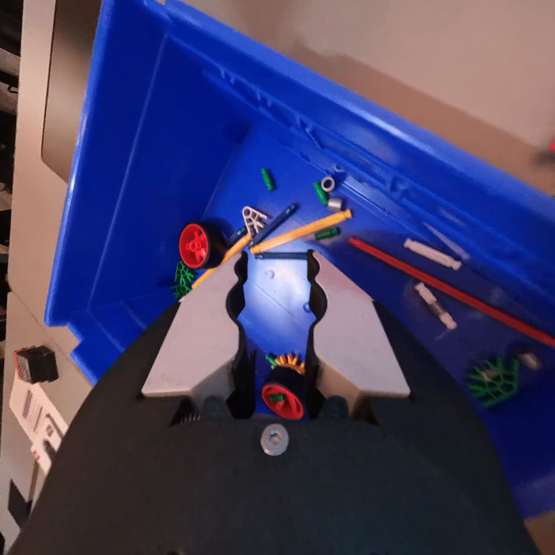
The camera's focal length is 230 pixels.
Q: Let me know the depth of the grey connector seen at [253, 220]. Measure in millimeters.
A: I'd say 194 mm.
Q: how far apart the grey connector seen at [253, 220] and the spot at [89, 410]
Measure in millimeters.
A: Somewhere around 161 mm.
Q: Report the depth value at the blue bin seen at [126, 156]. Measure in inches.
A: That's 5.6 in.
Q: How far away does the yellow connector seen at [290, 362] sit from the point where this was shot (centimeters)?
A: The camera is 20.3 cm from the yellow connector seen at [290, 362].
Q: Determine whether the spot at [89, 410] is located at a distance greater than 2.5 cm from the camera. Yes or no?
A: yes
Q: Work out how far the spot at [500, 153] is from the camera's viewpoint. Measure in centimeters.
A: Roughly 13.2 cm from the viewpoint.
